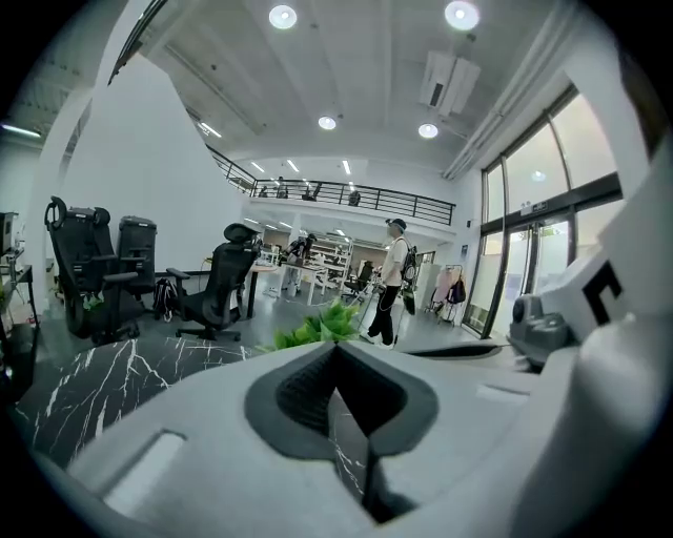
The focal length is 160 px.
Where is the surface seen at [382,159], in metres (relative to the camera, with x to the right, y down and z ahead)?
(1.798, -4.105, 5.287)

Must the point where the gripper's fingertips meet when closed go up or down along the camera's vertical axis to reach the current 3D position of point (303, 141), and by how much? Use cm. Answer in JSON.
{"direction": "up", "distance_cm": 500.5}

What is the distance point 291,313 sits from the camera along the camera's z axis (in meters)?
2.563

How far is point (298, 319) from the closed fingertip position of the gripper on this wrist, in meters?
2.476

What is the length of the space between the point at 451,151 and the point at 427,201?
2088 millimetres

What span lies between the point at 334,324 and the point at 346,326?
3.0 cm

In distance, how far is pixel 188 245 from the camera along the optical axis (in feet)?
8.605

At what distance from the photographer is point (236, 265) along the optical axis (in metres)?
1.115

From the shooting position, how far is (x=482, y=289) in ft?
11.120

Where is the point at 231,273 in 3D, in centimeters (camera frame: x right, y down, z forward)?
(-80.3, 6.0, 110.7)

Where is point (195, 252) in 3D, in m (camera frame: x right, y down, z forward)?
(-3.083, -0.293, 2.821)

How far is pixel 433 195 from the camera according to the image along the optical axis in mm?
5051

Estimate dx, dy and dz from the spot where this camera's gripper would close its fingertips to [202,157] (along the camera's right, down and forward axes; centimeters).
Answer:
(-279.7, -234.8, 223.6)

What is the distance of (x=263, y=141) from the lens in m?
5.389

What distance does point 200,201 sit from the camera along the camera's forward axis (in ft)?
8.757

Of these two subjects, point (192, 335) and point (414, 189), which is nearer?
point (192, 335)

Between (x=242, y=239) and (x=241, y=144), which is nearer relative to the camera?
(x=242, y=239)

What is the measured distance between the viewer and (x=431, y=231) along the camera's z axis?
4.891 m

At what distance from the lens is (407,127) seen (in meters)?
3.927

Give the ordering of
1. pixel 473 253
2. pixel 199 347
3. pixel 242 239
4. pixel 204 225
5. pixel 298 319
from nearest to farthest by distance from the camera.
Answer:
pixel 199 347, pixel 242 239, pixel 298 319, pixel 204 225, pixel 473 253

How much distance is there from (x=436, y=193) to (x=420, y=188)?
27.28 inches

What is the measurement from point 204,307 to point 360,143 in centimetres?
656.2

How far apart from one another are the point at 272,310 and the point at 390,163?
636.4cm

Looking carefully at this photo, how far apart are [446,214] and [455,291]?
3.008 meters

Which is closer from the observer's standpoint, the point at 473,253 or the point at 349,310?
the point at 349,310

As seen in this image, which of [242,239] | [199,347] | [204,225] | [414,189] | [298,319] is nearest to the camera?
[199,347]

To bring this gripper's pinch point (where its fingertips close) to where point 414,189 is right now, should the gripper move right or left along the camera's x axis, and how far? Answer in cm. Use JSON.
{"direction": "right", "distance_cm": 290.5}
